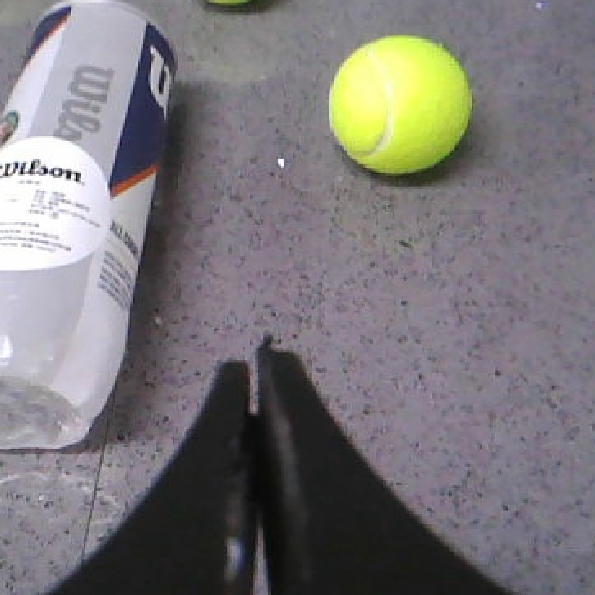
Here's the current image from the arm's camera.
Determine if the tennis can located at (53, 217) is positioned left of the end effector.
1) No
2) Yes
2
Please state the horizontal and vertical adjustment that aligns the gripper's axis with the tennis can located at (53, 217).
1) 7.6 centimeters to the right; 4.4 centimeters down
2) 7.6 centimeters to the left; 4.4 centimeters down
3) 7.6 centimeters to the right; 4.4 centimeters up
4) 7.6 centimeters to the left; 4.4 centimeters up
2
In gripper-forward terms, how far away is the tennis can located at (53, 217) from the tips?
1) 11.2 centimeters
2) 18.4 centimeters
2
